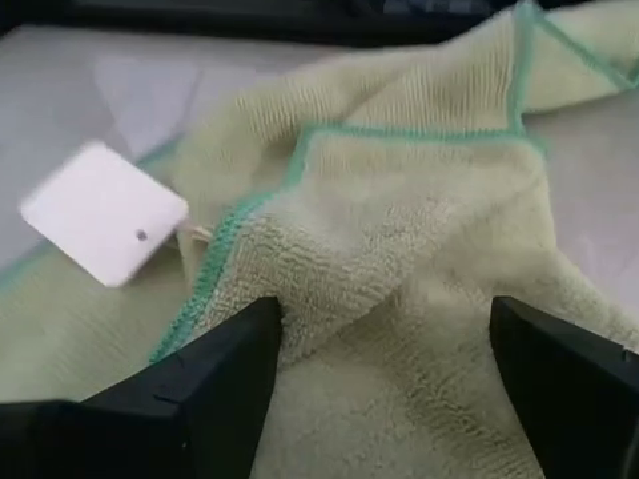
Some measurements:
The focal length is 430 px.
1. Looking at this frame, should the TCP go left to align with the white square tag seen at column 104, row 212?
Yes.
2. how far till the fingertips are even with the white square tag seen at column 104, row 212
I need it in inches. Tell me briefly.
1.6 inches from the fingertips.
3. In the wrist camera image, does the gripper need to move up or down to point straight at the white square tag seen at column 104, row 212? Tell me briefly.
Needs to go up.
